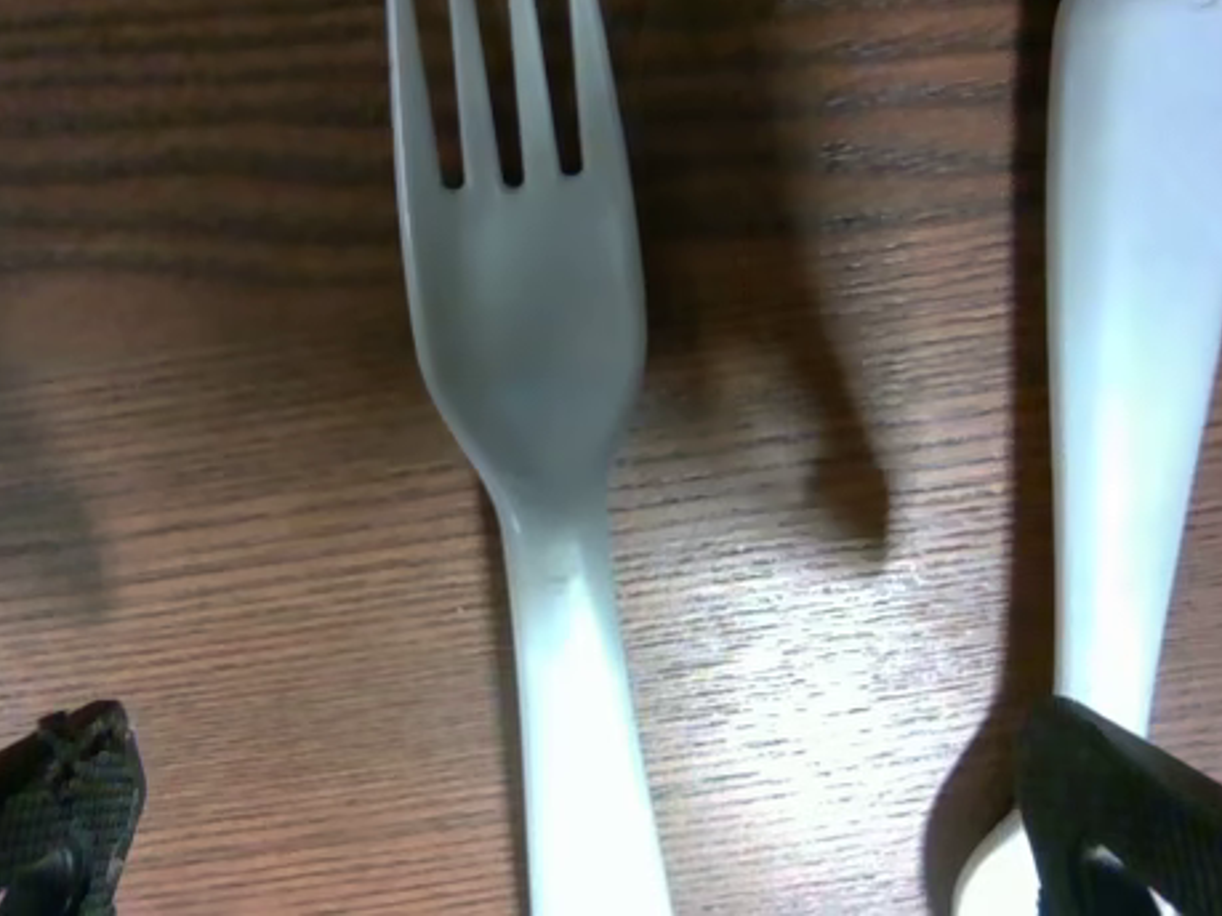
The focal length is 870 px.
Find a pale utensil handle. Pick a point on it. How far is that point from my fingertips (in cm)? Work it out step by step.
Where the fingertips would meet: at (555, 751), depth ≈ 9.5 cm
Pale utensil handle: at (597, 866), depth ≈ 12.2 cm
Forward = object depth − fingertip depth = 12.2 − 9.5 = 2.7 cm
Right of the fingertips ≈ 0.6 cm
Down from the fingertips ≈ 2.7 cm
Distance = √(forward² + right² + down²) = √(2.7² + 0.6² + 2.7²) = 3.9 cm
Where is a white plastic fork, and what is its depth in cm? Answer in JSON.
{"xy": [520, 251], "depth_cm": 9.4}
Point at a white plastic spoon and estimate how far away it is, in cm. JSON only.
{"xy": [1170, 19], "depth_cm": 8.5}
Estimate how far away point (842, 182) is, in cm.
9.7
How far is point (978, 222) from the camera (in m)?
0.099
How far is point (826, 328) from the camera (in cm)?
10.3
